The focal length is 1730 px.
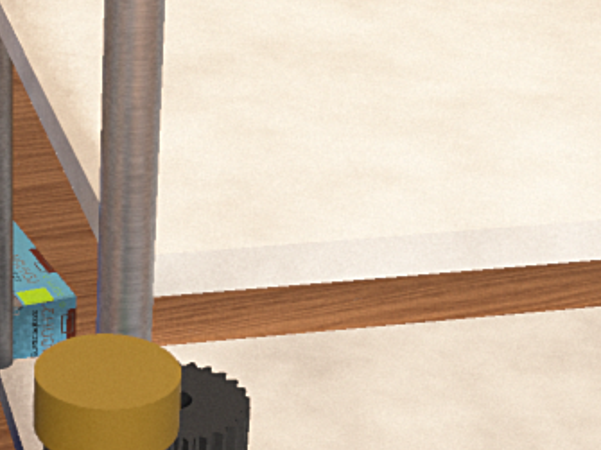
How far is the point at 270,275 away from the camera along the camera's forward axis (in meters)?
0.46

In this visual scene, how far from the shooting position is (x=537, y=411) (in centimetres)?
70.2

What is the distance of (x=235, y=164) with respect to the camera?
0.51 meters

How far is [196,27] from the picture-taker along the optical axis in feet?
2.00

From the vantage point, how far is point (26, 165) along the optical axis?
911 mm

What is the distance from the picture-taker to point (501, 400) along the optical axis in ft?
2.32

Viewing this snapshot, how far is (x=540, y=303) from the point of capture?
0.81m
